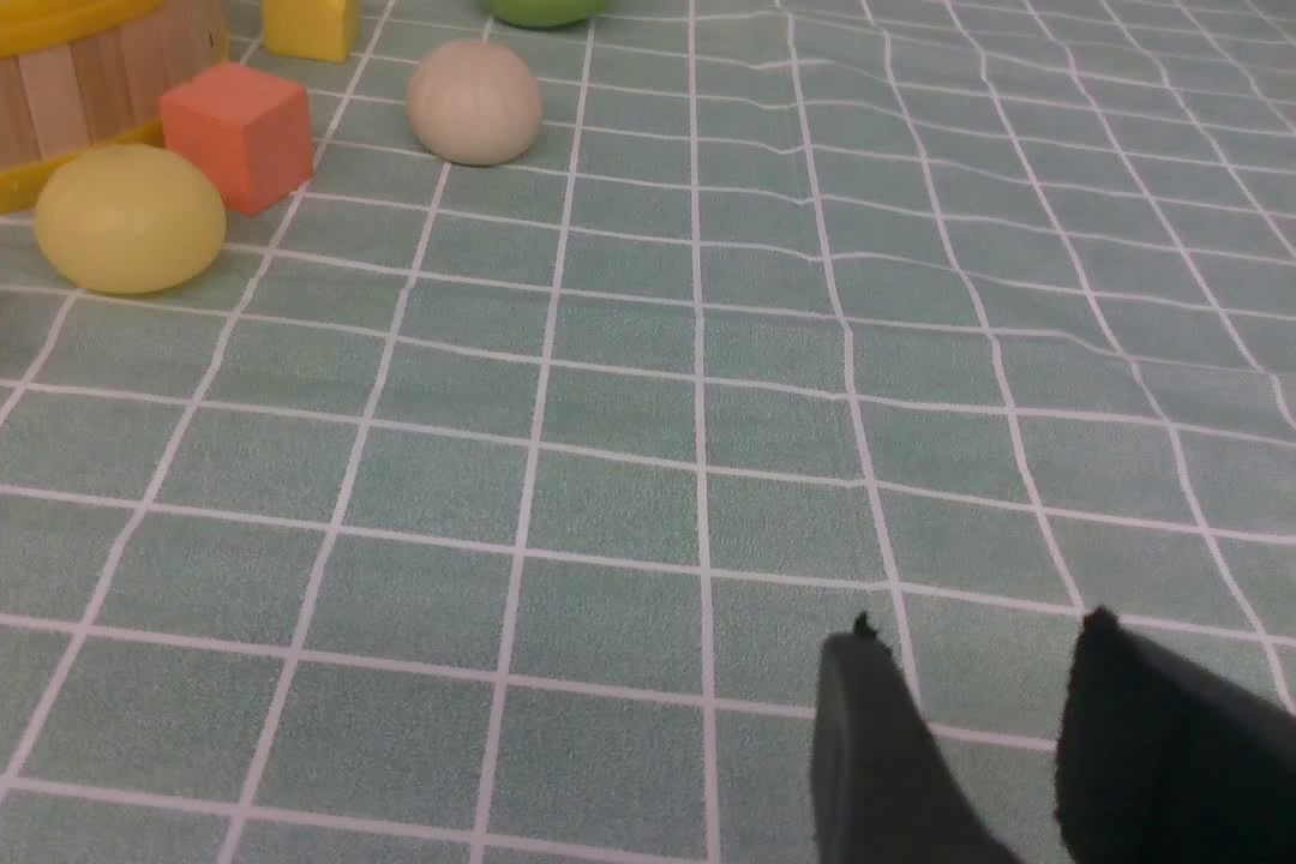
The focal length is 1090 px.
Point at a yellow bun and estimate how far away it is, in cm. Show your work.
Pixel: (130, 226)
Edges: (130, 144), (130, 294)
Apparent span = 294 − 144 = 150 px
Actual span ≈ 4.6 cm
Distance = focal length × actual span ÷ apparent span = 1090 × 4.6 ÷ 150 = 33.4 cm
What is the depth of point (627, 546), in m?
0.284
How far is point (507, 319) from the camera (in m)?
0.352
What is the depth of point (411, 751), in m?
0.237
